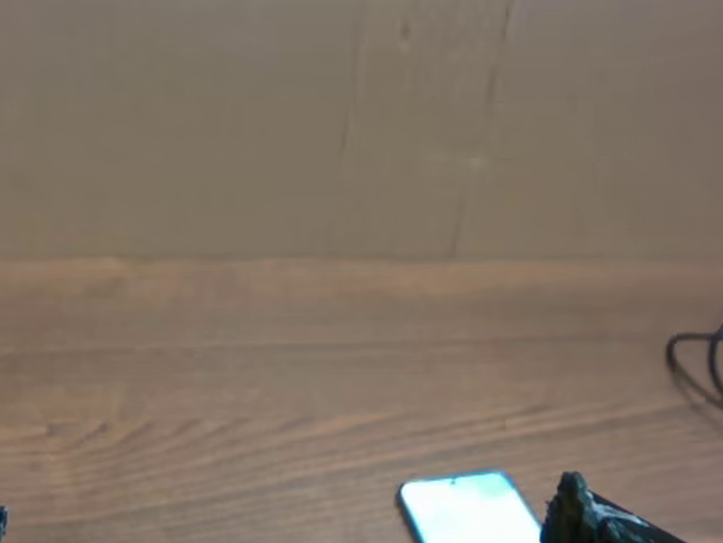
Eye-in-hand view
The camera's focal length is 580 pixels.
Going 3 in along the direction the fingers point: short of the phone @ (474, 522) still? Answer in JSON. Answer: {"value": true}
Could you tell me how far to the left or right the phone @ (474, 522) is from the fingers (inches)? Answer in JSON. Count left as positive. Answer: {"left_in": -4.6}
